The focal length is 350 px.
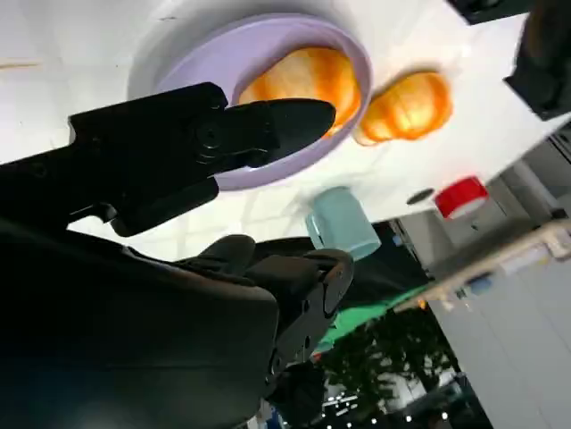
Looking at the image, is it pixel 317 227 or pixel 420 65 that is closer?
pixel 420 65

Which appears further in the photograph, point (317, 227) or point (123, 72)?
point (317, 227)

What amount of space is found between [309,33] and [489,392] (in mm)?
2455

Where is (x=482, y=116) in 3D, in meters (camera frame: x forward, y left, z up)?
(0.476, -0.271, 0.133)

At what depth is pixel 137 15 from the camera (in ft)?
0.683

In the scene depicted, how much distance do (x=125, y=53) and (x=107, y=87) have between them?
1.22 inches

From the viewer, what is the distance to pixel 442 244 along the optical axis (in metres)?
1.874

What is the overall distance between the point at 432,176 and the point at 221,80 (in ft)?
1.499

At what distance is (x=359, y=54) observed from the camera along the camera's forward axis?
10.66 inches

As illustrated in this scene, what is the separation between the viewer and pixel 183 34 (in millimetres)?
228

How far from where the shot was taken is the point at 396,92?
0.340 metres

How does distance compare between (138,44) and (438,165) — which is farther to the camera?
(438,165)

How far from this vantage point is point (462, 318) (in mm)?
2142

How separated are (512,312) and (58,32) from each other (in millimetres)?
2309

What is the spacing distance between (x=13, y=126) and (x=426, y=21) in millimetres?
332

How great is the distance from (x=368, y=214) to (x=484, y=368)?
1.968 meters

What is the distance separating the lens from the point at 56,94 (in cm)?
23.4

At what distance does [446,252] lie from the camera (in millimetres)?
1855

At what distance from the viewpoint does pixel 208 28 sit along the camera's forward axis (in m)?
0.231

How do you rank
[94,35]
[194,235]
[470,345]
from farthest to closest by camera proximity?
[470,345], [194,235], [94,35]

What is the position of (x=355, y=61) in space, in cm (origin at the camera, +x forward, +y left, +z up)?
(28.0, -5.7, 12.3)

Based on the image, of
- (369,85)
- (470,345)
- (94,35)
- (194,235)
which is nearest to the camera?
(94,35)

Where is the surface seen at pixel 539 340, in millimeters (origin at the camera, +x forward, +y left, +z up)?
(1828, -1344, -678)
